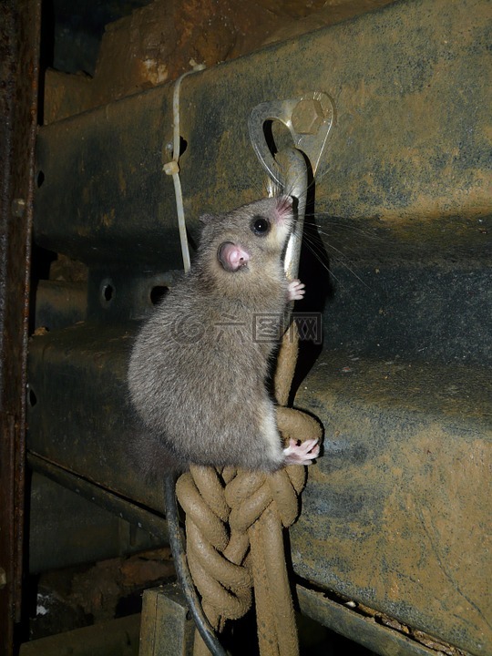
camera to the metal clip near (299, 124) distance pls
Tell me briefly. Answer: 412 millimetres or so.
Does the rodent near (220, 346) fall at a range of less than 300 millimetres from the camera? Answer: No.
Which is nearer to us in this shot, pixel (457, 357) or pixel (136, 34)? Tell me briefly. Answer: That would be pixel (457, 357).
